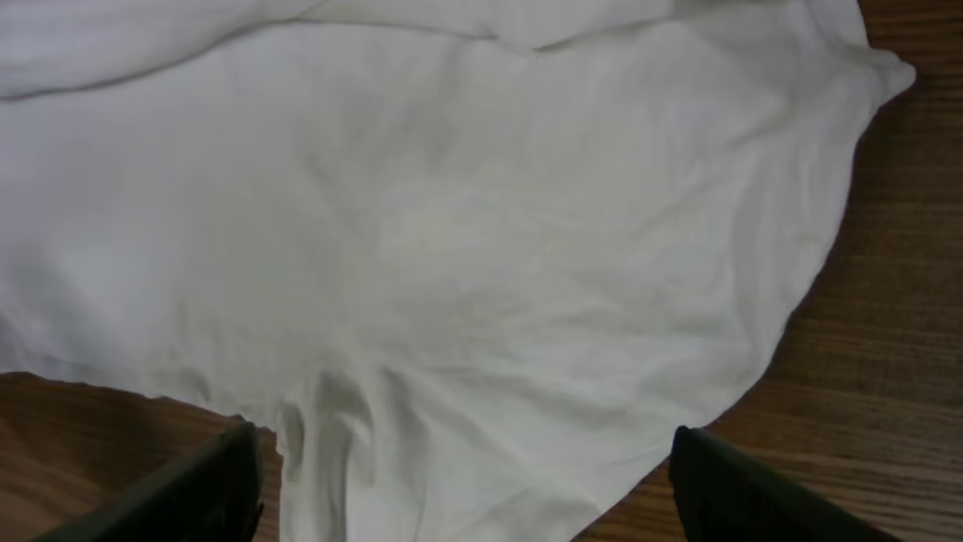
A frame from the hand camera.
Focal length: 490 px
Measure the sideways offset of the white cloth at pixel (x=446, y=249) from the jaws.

Close to 0.6 in to the left.

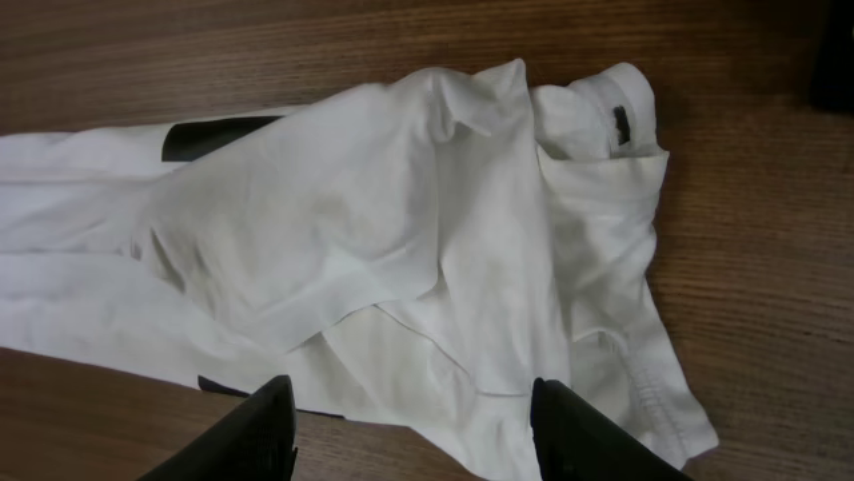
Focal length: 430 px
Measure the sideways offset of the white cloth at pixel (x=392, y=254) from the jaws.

Close to 0.5 in to the left.

